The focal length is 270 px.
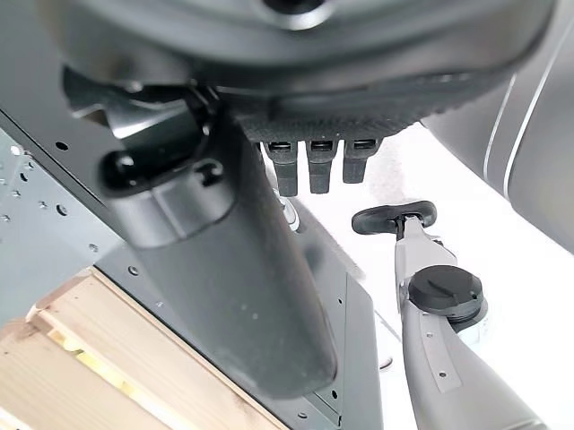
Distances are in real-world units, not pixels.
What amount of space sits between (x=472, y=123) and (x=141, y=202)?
0.717 feet

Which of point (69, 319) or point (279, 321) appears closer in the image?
point (279, 321)

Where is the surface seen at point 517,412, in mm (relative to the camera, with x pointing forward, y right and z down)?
(215, 190, 156)

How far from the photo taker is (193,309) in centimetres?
6.5

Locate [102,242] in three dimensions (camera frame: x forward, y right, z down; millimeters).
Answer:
(296, -200, 22)

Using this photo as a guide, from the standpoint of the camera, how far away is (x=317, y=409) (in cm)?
37.5

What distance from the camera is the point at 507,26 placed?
0.044 metres

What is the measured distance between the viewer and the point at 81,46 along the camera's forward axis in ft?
0.143

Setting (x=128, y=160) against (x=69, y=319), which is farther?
(x=69, y=319)

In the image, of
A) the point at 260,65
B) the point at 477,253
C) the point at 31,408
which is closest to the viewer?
the point at 260,65

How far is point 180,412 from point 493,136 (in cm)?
39.8

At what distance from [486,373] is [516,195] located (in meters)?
0.191

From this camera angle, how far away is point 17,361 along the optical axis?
24.1cm

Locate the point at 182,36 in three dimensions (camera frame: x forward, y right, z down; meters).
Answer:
(0.042, -0.016, -0.029)

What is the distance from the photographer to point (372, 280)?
2.410 ft

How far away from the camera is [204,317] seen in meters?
0.065

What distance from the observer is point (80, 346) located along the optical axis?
278 millimetres

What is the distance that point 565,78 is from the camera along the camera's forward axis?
0.469 feet

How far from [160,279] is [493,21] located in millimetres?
80

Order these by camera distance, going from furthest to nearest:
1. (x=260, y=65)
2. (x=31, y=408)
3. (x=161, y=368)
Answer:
(x=161, y=368)
(x=31, y=408)
(x=260, y=65)

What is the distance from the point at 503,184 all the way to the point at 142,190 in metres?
0.222

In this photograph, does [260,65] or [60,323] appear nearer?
[260,65]

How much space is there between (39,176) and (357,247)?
62.7cm
